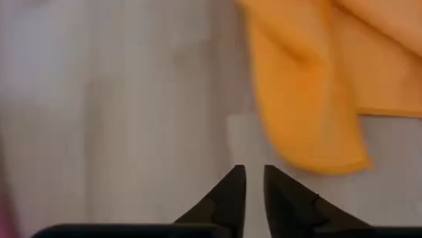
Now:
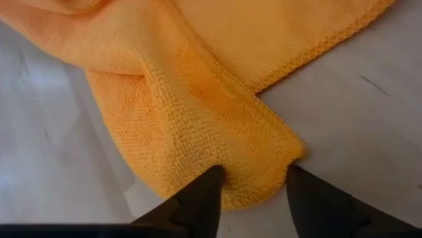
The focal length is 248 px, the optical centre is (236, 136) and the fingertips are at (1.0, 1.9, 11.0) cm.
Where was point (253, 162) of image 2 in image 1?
[339, 153]
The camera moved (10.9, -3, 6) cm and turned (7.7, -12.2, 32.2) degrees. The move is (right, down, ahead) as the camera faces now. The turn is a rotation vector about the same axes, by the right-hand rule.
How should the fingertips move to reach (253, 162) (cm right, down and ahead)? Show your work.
Same point in image 1: (339, 153)
Lens distortion: small
With the camera's turn undone = (339, 153) rotated by (-7.7, 12.2, -32.2) degrees = (407, 108)
Disparity in x = 407 - 253 = 154 px
Pixels from centre = 407 - 236 = 171 px
Depth = (focal length · move right - pixels from centre · move ahead) / disparity = (248 · 10.9 - 171 · 6) / 154 = (2703.2 - 1026) / 154 = 1677.2 / 154 = 10.9 cm
Right of the camera = (x - centre x) · depth / focal length = (253 - 236) · 10.9 / 248 = 0.7 cm
Down from the camera = (y - centre y) · depth / focal length = (162 - 136) · 10.9 / 248 = 1.1 cm
Offset = (right, down, depth) - fingertips = (0.7, 1.1, 10.9) - (1.0, 1.9, 11.0) = (-0.3, -0.8, -0.1) cm
If I closed now, would that point be between the fingertips? yes
